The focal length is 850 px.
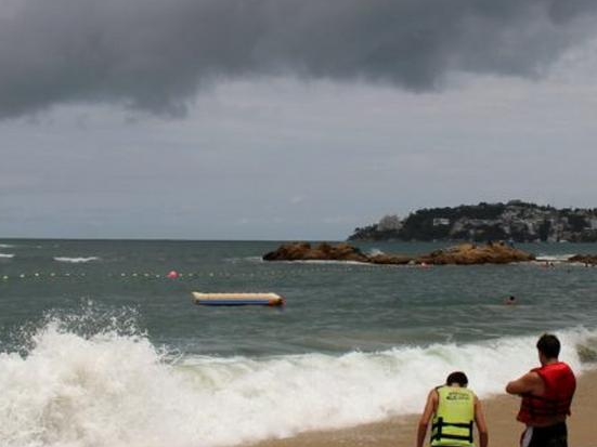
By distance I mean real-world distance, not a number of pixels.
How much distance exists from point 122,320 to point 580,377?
848 inches

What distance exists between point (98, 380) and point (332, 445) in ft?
12.5

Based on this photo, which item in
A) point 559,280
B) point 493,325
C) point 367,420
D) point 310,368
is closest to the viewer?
point 367,420

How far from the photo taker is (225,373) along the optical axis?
15635 mm

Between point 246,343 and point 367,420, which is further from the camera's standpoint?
point 246,343

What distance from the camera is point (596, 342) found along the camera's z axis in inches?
955

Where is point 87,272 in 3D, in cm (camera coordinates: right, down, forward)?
(-1862, 432, 7597)

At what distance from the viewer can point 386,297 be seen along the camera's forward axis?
154 feet

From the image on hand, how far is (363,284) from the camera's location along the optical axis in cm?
5859

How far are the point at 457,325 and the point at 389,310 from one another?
7.11m

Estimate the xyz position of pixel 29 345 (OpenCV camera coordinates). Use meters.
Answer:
(-7.93, 3.63, 25.52)

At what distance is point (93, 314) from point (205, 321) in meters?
9.79

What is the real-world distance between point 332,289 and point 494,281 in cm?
1584

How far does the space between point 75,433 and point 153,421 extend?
1175mm

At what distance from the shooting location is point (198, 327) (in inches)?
1211

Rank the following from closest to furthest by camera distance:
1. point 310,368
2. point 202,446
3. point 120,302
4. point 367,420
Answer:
point 202,446, point 367,420, point 310,368, point 120,302

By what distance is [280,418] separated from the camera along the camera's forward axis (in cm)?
1345

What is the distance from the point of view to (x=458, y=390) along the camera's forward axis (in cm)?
735

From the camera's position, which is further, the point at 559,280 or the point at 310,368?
the point at 559,280

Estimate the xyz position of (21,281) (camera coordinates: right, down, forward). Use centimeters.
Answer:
(-1969, 417, 6144)

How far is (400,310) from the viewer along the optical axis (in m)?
38.3

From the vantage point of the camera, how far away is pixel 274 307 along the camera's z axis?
40.5 metres

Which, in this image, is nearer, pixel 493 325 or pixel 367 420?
pixel 367 420
